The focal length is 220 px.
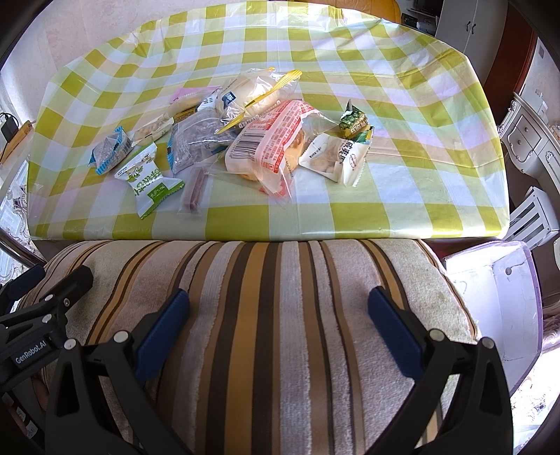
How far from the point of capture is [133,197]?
0.20m

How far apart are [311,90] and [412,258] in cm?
31.2

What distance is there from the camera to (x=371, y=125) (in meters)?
0.24

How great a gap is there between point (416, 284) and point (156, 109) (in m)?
0.44

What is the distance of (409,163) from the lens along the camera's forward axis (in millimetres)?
230

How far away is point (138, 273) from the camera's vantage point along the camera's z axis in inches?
4.84

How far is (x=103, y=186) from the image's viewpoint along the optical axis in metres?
0.21

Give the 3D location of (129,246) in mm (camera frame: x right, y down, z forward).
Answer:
(-127, 13, 152)

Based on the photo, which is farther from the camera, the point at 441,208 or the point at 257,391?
the point at 441,208

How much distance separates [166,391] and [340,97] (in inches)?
16.13

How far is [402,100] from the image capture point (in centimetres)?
30.7

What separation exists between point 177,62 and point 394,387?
2.159 feet

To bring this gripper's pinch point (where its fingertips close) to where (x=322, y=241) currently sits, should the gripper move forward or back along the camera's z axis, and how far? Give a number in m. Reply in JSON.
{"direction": "forward", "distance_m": 0.045}

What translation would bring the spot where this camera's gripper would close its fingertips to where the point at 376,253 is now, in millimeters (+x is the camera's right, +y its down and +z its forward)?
(69, -20, 16)

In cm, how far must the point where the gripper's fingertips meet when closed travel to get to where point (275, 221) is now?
7.5

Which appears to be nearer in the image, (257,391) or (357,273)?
(257,391)

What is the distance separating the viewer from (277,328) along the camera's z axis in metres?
0.10

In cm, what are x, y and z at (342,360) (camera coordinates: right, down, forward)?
(2.9, 5.9, 8.2)

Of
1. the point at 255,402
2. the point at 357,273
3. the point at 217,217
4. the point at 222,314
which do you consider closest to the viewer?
the point at 255,402

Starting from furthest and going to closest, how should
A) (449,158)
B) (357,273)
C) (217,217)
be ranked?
(449,158)
(217,217)
(357,273)

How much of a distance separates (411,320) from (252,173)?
0.16 m

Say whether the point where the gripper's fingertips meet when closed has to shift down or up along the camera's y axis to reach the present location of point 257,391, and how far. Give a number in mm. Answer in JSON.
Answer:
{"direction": "down", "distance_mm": 32}

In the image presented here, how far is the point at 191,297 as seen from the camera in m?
0.11

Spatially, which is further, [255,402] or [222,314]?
[222,314]

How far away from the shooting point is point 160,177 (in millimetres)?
187

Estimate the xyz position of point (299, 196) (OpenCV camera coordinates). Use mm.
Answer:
(19, -32, 201)

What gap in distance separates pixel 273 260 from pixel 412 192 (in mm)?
181
